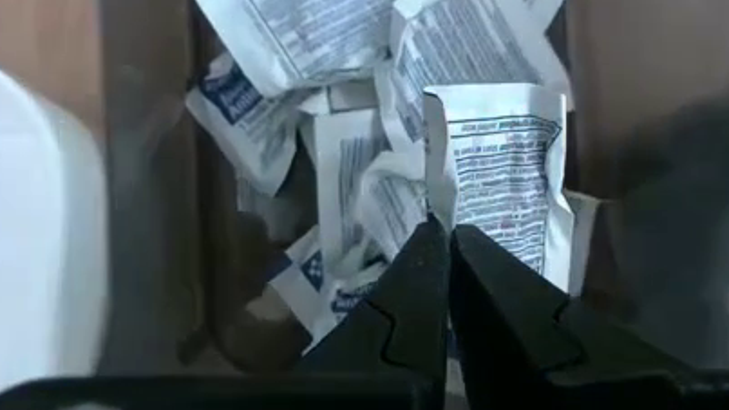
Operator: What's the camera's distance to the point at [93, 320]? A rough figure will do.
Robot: 115 mm
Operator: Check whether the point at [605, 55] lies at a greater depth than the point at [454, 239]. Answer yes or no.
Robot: yes
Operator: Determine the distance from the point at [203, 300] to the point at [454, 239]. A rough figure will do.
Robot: 108 mm
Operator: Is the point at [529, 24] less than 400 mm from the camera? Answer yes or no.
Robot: yes
